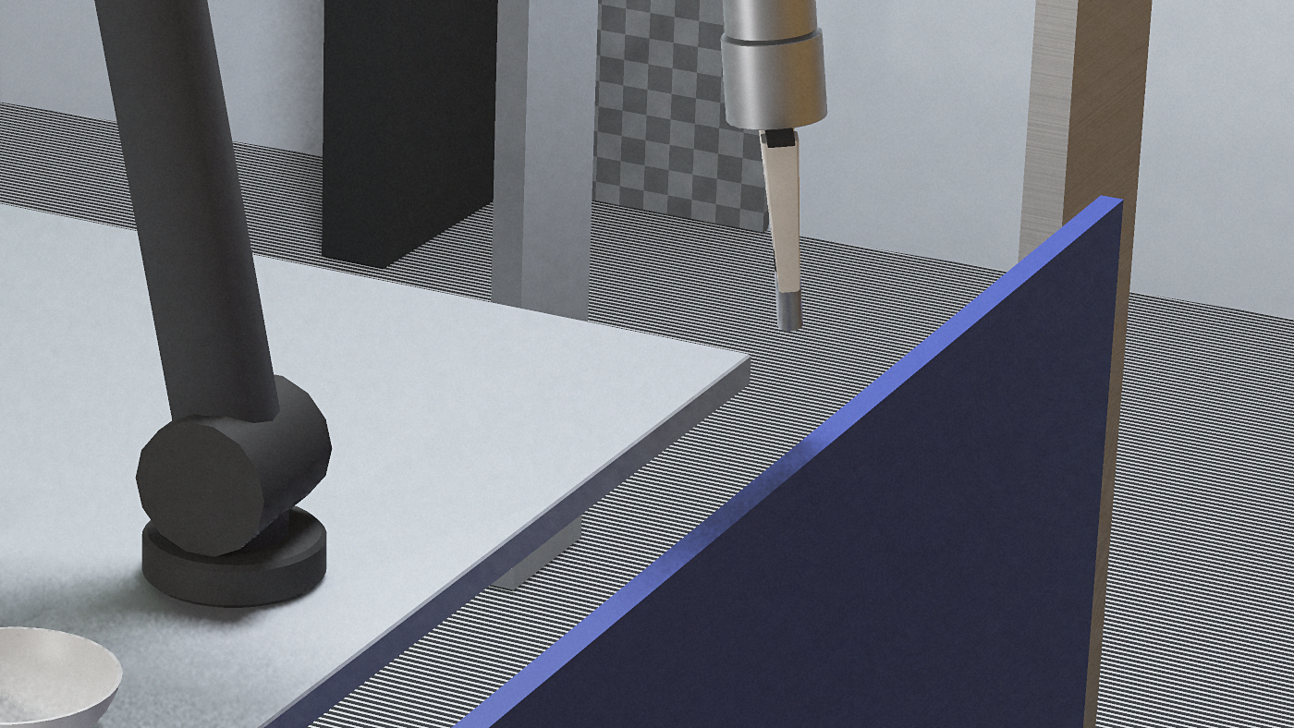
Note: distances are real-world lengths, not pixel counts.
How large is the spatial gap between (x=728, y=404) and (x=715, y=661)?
2664 millimetres

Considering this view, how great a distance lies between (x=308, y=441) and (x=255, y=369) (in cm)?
8.0

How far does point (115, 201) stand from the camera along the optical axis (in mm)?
6419

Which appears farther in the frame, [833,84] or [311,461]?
[833,84]

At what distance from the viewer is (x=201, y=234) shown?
336.0cm

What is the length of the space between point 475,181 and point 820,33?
3263 mm

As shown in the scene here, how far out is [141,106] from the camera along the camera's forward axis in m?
3.333

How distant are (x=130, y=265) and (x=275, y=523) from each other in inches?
28.32

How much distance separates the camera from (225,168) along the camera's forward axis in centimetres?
336.3

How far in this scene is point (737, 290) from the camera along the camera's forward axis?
617.1 centimetres

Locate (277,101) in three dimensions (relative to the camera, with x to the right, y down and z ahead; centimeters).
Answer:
(-53.7, -38.3, 663.5)

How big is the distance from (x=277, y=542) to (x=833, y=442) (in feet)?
1.528

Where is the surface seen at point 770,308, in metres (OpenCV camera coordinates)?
(0.165, -0.075, 6.112)

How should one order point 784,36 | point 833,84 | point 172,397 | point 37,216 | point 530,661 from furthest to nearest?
point 833,84, point 530,661, point 37,216, point 172,397, point 784,36

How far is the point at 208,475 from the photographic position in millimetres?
3396

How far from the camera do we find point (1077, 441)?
12.386 feet

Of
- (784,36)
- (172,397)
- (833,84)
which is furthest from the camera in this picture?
(833,84)

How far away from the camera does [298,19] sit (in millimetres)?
6578

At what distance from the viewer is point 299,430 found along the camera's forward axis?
3444 millimetres

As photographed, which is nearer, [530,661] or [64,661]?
[64,661]

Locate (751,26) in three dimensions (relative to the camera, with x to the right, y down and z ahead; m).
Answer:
(0.072, -0.233, 3.140)

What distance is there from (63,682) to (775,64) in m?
0.673
